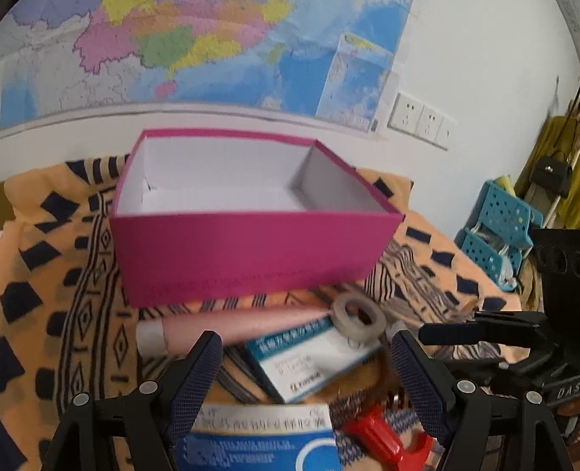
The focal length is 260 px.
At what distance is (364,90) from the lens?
45.4 cm

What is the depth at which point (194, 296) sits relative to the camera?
237 mm

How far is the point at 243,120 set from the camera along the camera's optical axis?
421 millimetres

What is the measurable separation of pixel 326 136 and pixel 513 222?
74.9 cm

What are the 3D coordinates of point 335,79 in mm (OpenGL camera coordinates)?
(79, 295, -425)

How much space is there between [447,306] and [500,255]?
2.168 feet

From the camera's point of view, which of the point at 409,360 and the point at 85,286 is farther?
the point at 85,286

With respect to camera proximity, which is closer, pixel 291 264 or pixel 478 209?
pixel 291 264

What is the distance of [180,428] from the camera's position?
2.35 inches

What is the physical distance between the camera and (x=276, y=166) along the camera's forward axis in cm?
44.9

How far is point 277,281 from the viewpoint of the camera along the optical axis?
0.27m

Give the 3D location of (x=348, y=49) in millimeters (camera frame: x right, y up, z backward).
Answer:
(99, 352, -390)

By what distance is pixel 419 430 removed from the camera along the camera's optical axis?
164mm

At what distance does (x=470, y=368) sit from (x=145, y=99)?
1.640 feet

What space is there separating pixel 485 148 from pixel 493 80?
24.7cm

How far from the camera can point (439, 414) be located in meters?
0.06

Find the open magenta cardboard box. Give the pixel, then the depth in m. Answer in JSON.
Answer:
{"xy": [259, 259], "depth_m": 0.237}

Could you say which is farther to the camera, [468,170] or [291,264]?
[468,170]
